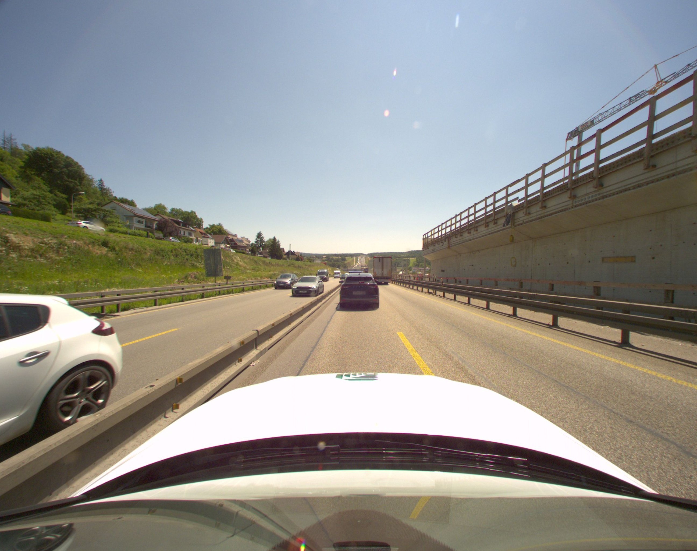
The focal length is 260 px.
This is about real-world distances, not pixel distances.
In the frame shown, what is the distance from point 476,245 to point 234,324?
59.6 feet

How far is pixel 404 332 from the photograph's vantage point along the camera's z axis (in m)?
6.81

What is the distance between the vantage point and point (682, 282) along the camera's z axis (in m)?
7.72

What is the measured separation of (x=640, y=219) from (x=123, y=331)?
14.1 m

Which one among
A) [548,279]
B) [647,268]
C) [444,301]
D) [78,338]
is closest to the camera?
[78,338]

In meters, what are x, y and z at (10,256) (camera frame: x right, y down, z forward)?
(-27.48, -1.37, 20.87)

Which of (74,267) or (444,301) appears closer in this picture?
(444,301)

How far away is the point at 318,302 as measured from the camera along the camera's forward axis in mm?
12369

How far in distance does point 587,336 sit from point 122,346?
8.99 metres

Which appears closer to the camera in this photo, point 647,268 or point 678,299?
point 678,299

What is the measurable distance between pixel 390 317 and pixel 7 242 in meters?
32.6

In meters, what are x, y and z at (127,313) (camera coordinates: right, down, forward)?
(-2.97, 0.51, 3.43)

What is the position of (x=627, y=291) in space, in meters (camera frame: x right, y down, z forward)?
(9.79, 0.61, 9.30)

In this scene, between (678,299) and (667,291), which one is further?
(678,299)

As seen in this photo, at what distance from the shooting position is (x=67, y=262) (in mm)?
24253

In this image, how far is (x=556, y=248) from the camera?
1272 centimetres

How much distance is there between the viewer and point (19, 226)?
2568 cm

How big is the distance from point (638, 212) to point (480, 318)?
6401mm

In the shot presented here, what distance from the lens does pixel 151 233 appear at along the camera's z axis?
220ft

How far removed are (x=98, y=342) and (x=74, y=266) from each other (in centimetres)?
3208

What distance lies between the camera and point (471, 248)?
70.2 ft

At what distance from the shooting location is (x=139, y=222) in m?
71.1

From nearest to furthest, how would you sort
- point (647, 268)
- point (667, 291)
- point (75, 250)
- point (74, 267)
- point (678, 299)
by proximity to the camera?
point (667, 291), point (678, 299), point (647, 268), point (74, 267), point (75, 250)
